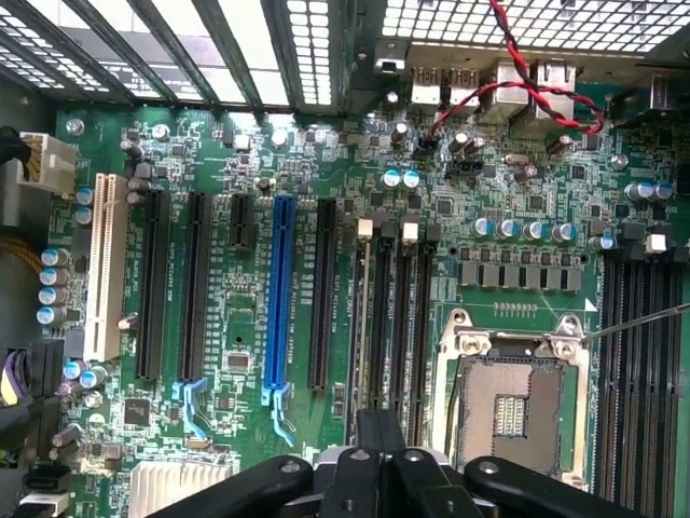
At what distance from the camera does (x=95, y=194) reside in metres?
0.193

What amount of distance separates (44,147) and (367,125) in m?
0.146

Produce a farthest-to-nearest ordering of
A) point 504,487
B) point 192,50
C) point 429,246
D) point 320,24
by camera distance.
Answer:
1. point 429,246
2. point 192,50
3. point 320,24
4. point 504,487

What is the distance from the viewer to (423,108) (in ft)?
0.664

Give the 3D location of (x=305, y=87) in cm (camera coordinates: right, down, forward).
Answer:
(-1.7, -7.6, 18.2)

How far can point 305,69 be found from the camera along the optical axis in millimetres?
165

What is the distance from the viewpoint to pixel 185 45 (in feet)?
0.507

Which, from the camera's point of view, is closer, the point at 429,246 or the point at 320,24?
the point at 320,24

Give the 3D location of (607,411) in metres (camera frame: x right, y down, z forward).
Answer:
(0.131, 0.073, 0.208)

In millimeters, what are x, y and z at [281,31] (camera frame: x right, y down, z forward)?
(-20, -76, 138)

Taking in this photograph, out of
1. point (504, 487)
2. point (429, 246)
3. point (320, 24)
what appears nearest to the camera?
point (504, 487)

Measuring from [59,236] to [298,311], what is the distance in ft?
0.401

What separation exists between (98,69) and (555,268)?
227 millimetres

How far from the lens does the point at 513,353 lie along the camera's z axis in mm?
210

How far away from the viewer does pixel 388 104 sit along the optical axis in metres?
0.203

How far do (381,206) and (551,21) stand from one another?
0.102m

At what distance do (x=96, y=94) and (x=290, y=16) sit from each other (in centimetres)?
12.3

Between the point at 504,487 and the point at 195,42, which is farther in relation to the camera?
the point at 195,42

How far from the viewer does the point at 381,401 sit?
0.208 metres

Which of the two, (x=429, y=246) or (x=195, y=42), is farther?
(x=429, y=246)

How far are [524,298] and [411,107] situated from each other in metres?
0.109

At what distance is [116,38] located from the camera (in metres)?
0.151

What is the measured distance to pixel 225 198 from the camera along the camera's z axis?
0.688 ft
